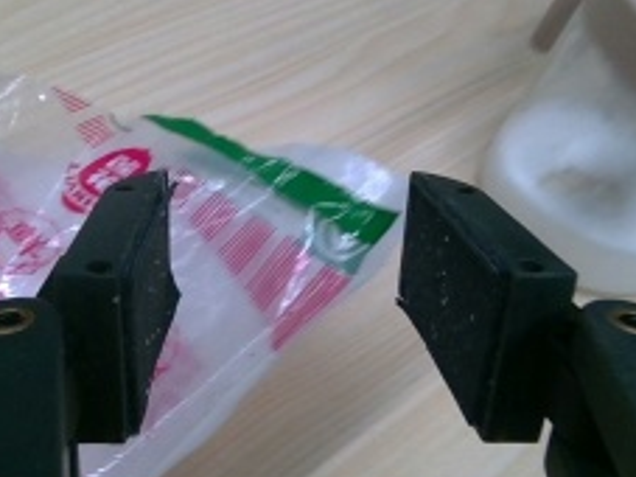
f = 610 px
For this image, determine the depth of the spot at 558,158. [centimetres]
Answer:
19.8 cm
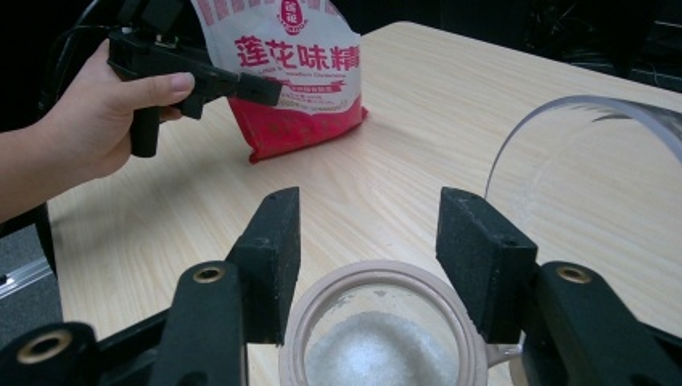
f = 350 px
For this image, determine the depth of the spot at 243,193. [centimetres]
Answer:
34.8 cm
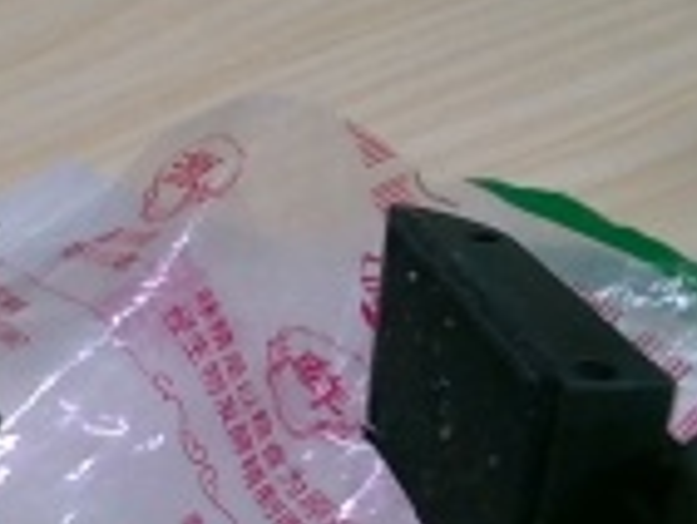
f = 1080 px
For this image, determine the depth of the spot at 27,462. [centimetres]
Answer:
13.7 cm
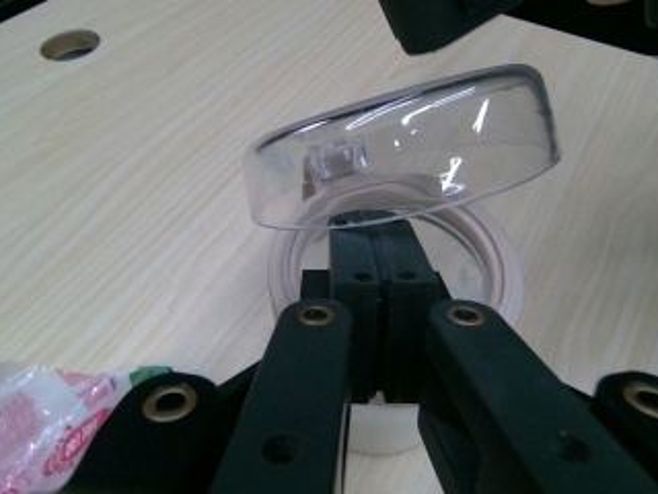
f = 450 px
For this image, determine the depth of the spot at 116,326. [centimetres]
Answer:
23.0 cm
